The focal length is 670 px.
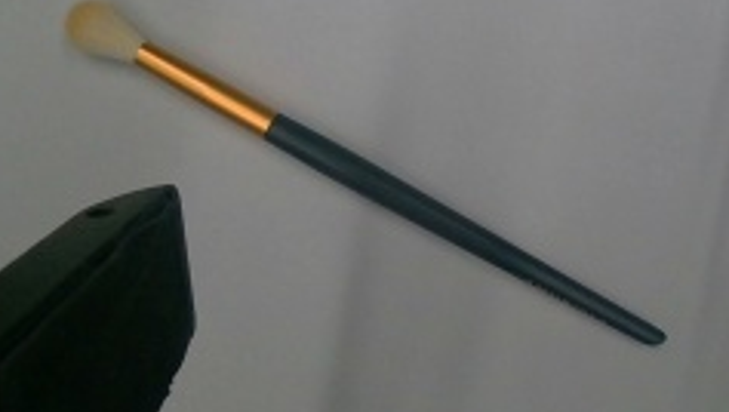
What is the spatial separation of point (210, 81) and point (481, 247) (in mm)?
76

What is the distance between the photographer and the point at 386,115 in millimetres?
164

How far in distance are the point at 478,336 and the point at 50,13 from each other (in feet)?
0.428

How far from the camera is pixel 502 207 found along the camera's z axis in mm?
165

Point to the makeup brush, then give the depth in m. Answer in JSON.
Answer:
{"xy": [355, 173], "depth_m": 0.162}

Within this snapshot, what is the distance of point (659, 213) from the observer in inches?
6.38

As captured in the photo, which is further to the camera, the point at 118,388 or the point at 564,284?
the point at 564,284

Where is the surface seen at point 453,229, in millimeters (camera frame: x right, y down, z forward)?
(22, 5, 163)

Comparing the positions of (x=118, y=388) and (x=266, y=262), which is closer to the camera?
(x=118, y=388)

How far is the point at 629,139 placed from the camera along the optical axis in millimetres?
161

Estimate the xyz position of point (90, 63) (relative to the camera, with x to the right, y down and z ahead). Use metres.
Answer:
(-0.065, -0.035, 0.168)

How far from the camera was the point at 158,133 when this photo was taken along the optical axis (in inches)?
6.64

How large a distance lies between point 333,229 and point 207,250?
31mm

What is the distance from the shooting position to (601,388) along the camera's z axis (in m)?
0.168

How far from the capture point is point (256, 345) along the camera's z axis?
173 millimetres

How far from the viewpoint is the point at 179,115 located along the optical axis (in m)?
0.168

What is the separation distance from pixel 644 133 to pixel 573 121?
0.060ft
